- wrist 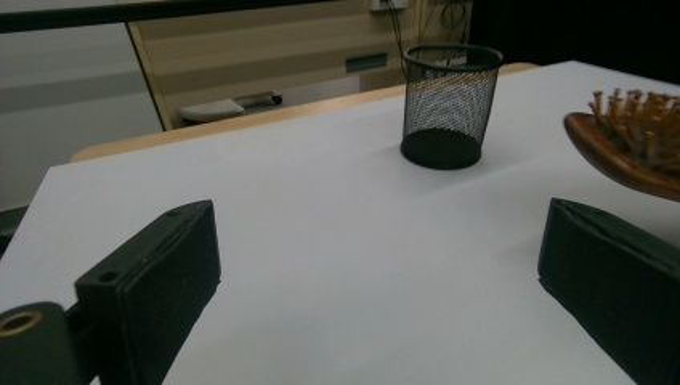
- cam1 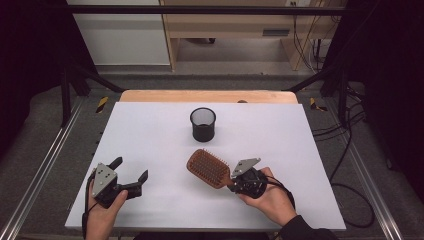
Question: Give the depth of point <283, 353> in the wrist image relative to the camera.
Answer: Around 18.8 cm

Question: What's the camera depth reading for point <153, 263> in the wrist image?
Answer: Around 6.5 cm

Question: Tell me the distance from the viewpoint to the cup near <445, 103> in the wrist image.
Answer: Around 30.3 cm

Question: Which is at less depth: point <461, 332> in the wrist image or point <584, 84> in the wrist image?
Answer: Point <461, 332> in the wrist image

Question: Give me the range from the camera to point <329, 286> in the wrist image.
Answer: Around 22.6 cm

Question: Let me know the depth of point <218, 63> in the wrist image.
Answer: Around 135.2 cm

